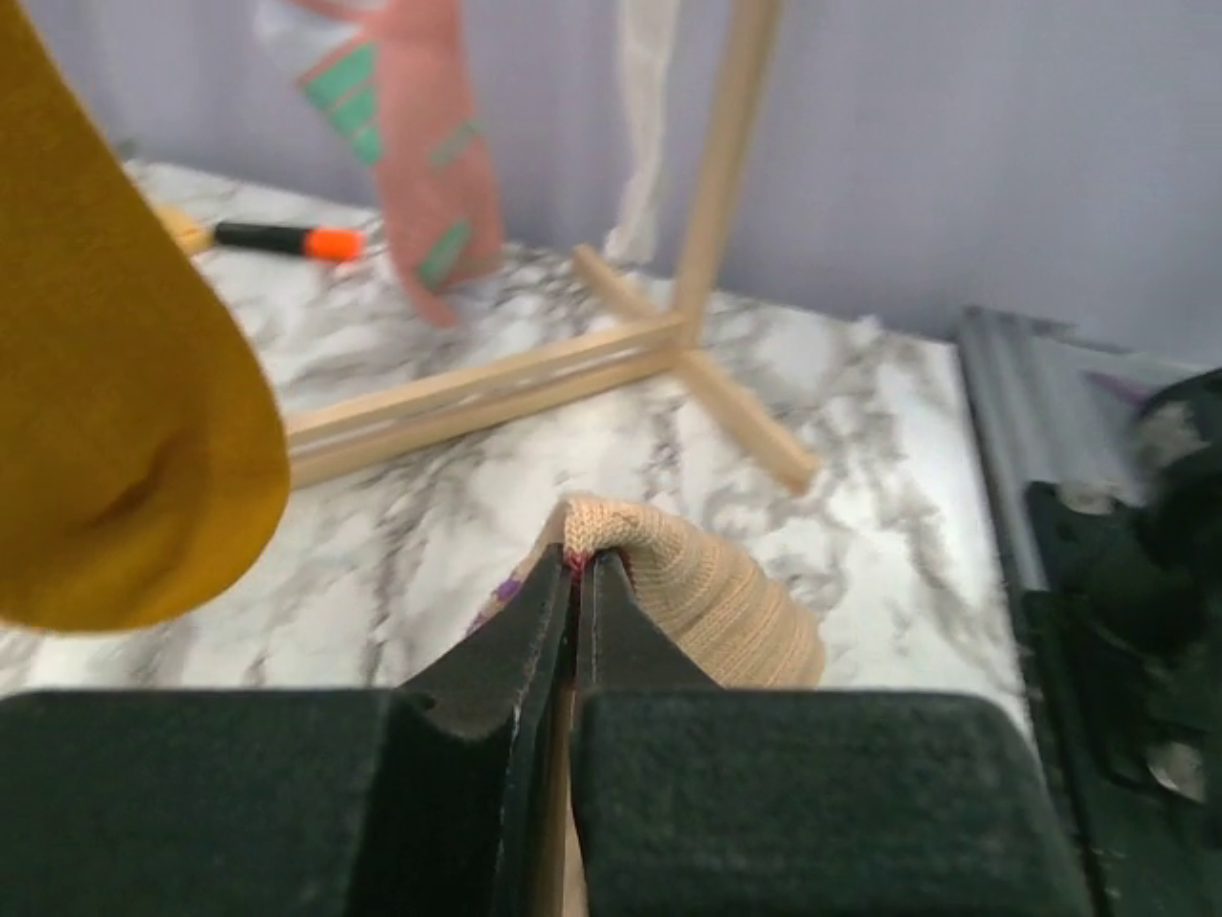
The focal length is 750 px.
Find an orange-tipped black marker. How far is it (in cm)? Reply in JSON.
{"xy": [325, 243], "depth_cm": 55.5}
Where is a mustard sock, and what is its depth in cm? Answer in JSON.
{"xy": [142, 430], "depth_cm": 16.3}
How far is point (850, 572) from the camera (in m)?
0.414
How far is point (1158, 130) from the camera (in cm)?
51.6
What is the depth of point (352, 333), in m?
0.503
